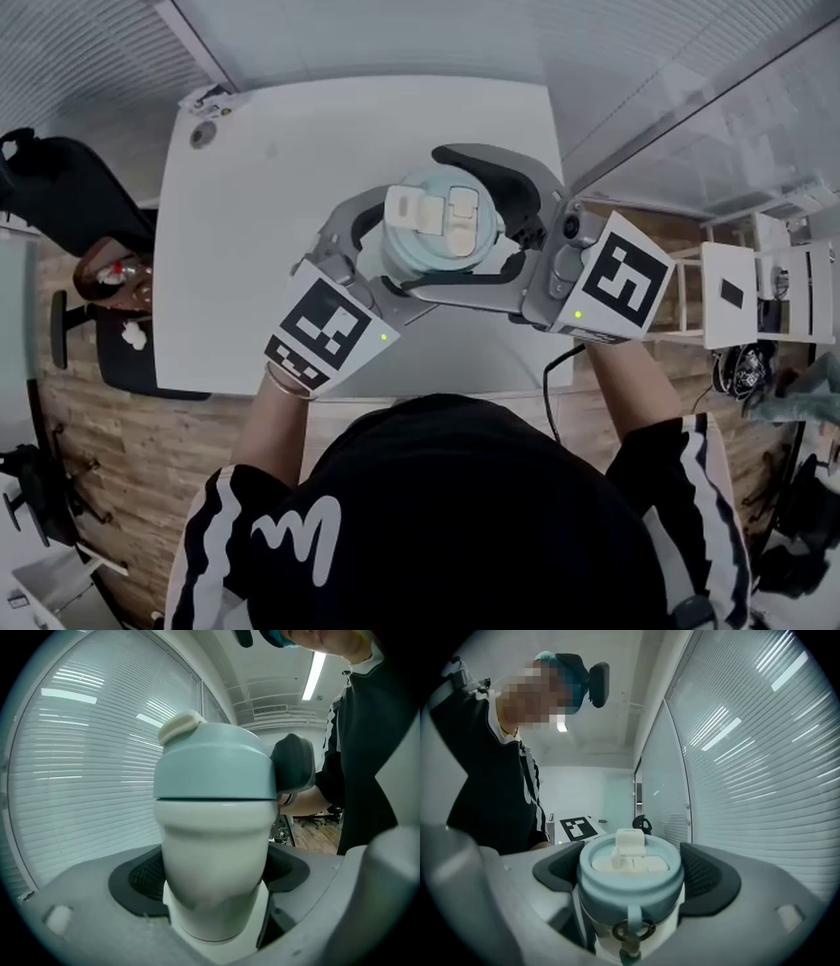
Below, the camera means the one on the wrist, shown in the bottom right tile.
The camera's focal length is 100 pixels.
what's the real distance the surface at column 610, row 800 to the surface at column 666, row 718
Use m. Approx. 2.11 m
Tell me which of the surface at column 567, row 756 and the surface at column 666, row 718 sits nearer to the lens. The surface at column 666, row 718
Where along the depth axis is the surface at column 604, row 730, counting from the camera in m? Approx. 2.42 m
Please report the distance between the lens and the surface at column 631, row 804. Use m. Approx. 2.55 m
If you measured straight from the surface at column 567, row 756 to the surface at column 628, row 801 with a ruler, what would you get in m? Approx. 2.31 m
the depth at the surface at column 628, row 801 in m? Approx. 2.55 m
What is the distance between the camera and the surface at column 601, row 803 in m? Approx. 2.46 m
